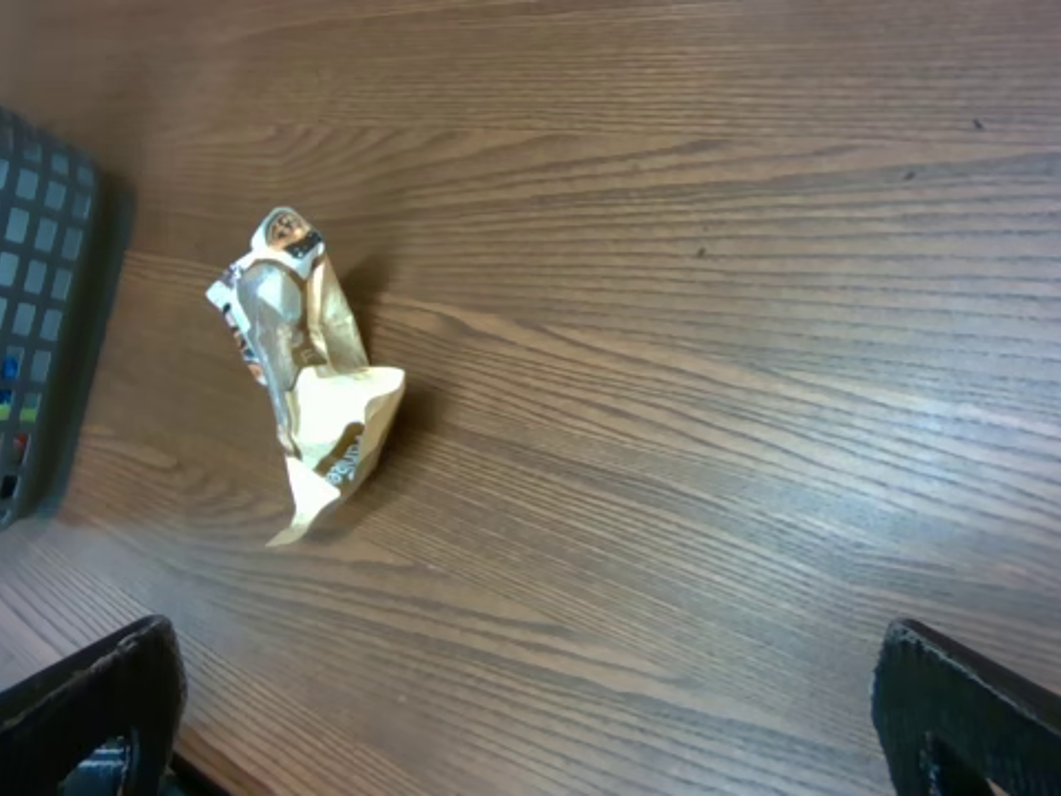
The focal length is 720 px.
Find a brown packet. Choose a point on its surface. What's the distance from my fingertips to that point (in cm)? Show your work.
Where the fingertips would meet: pixel (522, 658), depth ≈ 9.5 cm
Brown packet: pixel (277, 297), depth ≈ 40.8 cm
Forward = object depth − fingertip depth = 40.8 − 9.5 = 31.3 cm
Right of the fingertips ≈ -14.0 cm
Down from the fingertips ≈ -9.0 cm
Total distance = √(forward² + right² + down²) = √(31.3² + (-14.0)² + (-9.0)²) = 35.4 cm
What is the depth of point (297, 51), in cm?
58.9
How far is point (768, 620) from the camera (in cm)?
34.9
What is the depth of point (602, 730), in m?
0.38
